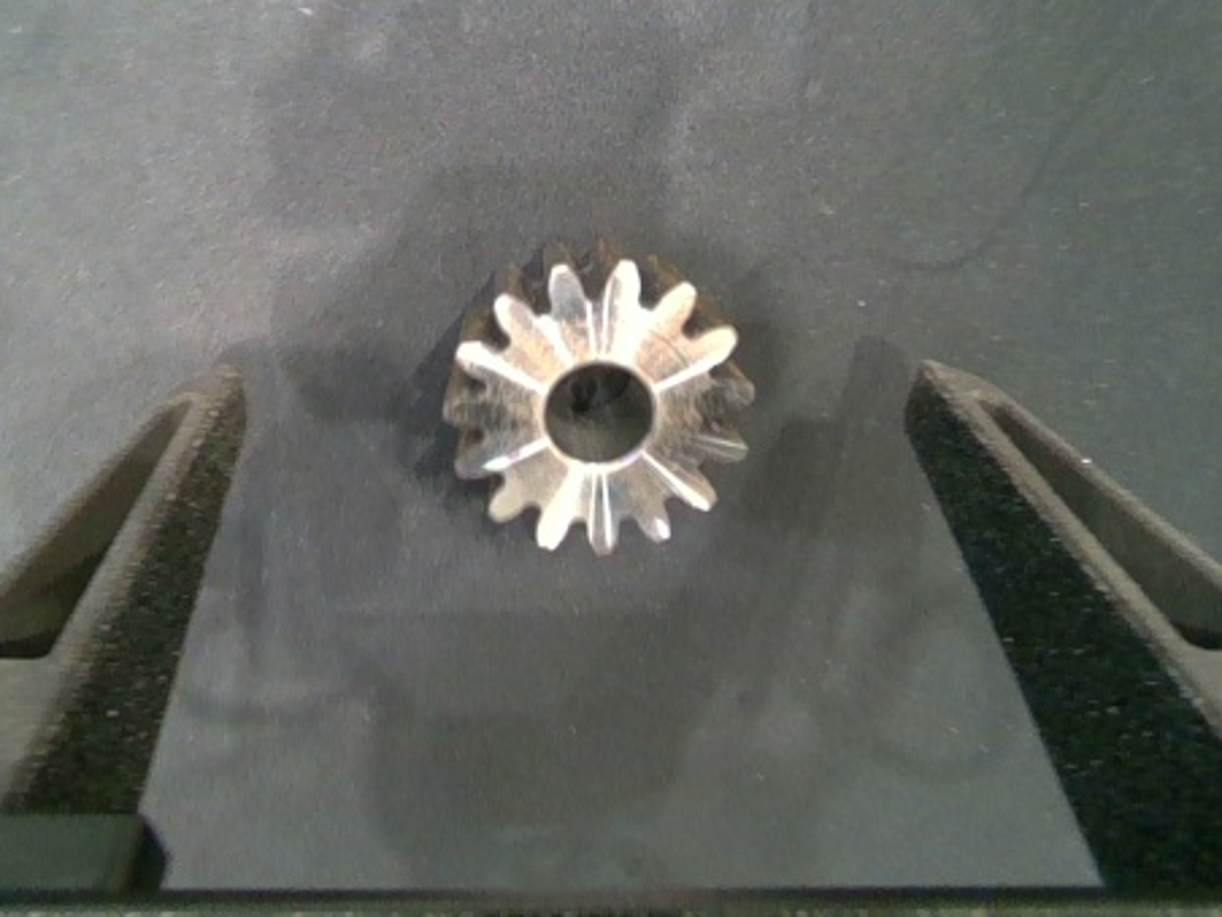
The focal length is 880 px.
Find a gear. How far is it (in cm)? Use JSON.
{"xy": [601, 388], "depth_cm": 12.6}
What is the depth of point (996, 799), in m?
0.173
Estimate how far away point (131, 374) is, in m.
0.146
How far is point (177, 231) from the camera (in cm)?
13.8
